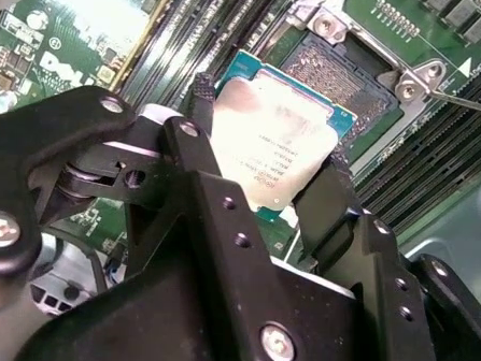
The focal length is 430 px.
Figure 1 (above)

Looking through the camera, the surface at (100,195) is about 10 centimeters away.
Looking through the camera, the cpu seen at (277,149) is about 14 centimeters away.
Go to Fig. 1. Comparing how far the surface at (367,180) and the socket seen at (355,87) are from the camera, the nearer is the socket seen at (355,87).
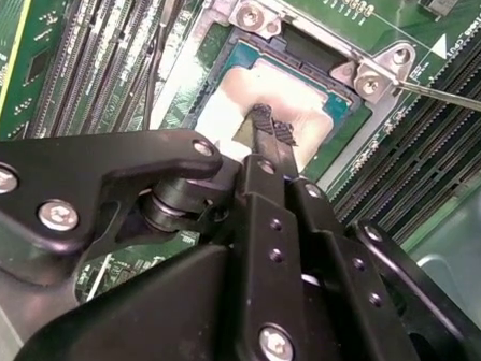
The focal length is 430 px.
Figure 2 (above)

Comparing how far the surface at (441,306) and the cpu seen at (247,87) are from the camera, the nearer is the surface at (441,306).
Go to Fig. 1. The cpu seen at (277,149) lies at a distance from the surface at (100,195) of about 6 centimeters.
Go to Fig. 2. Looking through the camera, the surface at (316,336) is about 8 centimeters away.
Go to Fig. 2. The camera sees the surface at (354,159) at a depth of 17 centimeters.
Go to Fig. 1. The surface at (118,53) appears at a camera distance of 18 centimeters.
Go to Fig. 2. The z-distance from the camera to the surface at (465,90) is 15 centimeters.
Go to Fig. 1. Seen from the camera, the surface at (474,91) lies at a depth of 18 centimeters.
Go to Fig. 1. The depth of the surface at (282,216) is 23 centimeters.
